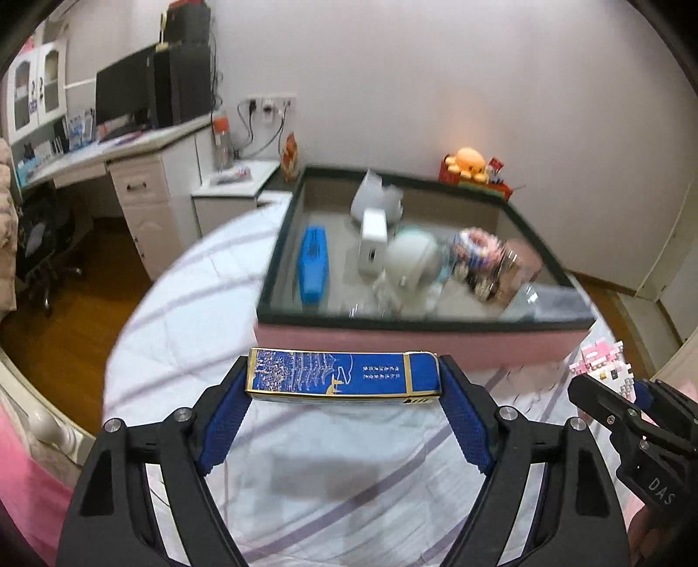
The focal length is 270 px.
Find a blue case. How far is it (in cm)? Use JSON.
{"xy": [313, 262], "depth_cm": 23.3}
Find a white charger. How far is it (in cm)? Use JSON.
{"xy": [372, 247], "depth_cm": 23.6}
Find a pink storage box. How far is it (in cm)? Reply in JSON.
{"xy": [418, 345], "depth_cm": 16.0}
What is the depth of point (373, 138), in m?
1.135
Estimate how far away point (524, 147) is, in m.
1.042
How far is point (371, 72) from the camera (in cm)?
90.8
